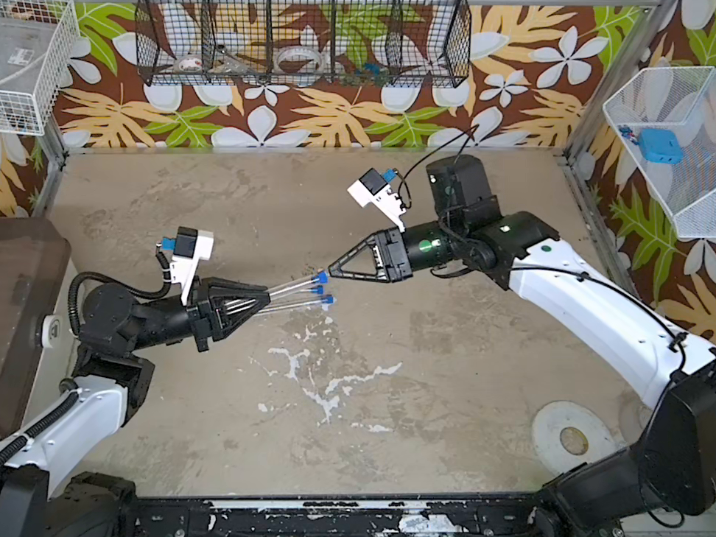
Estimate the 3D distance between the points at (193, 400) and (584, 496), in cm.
55.6
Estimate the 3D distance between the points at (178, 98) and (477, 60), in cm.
62.5
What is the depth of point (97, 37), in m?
1.041
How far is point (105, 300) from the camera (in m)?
0.614
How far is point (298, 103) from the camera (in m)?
1.163
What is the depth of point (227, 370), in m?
0.914
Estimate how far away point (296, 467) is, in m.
0.815
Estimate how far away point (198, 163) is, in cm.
121.1
